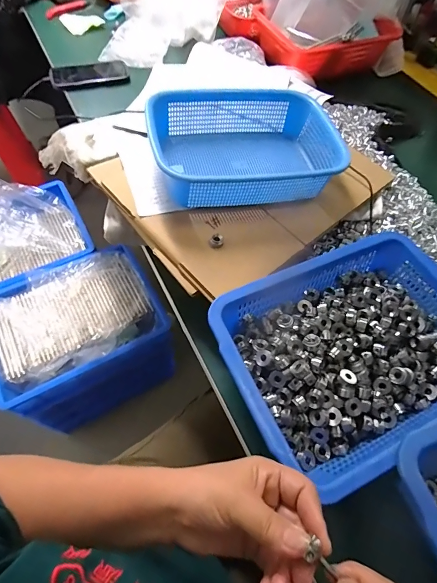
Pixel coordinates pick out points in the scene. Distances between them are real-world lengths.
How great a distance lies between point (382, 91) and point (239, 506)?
1.001m

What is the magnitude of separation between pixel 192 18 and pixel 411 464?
999mm

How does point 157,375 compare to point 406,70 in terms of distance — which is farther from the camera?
point 157,375

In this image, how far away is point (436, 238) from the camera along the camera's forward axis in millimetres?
573

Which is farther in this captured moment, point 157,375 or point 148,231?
point 157,375

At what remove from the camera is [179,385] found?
1.201 meters

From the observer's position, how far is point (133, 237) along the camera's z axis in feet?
1.706

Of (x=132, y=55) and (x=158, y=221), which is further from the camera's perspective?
(x=132, y=55)

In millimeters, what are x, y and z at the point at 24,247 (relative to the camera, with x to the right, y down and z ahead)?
(-507, -116, 889)

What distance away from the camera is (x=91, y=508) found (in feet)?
0.932

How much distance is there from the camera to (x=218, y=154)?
57.2 centimetres

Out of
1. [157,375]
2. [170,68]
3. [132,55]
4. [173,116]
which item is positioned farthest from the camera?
[157,375]

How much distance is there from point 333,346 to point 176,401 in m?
0.898

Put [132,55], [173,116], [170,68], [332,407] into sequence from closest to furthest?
[332,407]
[173,116]
[170,68]
[132,55]

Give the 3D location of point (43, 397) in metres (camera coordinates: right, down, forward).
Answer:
(-0.399, 0.240, 0.775)

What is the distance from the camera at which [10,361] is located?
78.8cm

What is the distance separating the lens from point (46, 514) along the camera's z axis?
0.921 feet

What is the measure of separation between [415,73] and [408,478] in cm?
92.4

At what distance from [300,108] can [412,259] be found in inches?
12.25

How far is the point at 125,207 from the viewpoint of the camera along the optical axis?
485mm

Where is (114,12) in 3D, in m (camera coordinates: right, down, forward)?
(-0.268, -0.721, 0.880)

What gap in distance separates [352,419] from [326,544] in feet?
0.513

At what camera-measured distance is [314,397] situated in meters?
0.371
